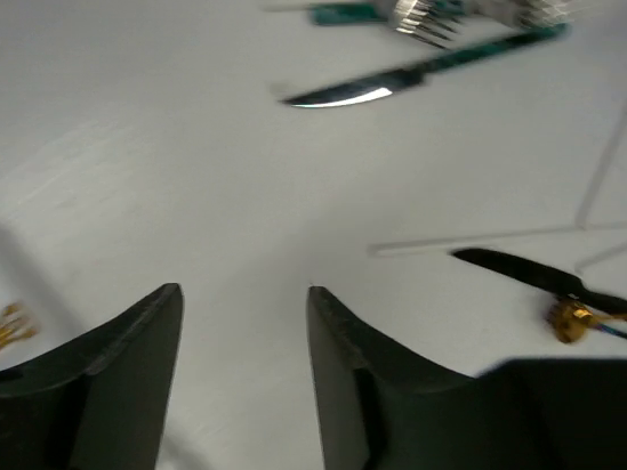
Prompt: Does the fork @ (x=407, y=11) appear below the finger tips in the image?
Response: No.

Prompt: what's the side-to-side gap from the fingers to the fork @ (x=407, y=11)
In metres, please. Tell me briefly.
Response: Just about 0.112 metres right.

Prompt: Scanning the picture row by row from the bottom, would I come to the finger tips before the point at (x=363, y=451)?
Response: No.

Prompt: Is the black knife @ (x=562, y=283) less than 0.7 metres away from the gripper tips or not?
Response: yes

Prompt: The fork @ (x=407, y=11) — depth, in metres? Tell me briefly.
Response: About 0.322 metres from the camera.

